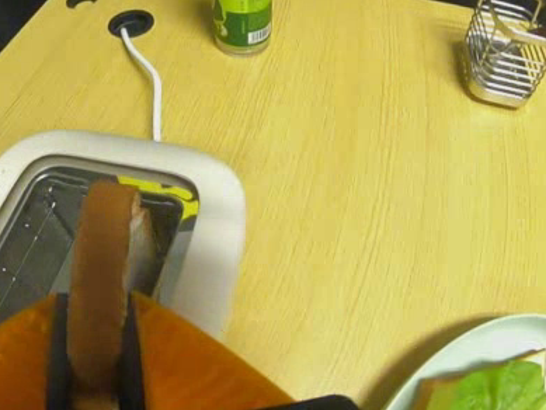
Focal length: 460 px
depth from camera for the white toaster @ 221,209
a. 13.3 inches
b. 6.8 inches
b
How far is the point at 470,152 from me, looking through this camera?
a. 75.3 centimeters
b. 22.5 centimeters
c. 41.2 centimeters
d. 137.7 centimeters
c
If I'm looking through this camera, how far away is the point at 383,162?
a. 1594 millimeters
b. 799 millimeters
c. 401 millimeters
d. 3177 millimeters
c
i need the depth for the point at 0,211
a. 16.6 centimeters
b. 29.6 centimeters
a
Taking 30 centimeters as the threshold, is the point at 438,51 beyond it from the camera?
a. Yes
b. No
a
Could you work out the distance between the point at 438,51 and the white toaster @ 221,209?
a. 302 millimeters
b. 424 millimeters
b
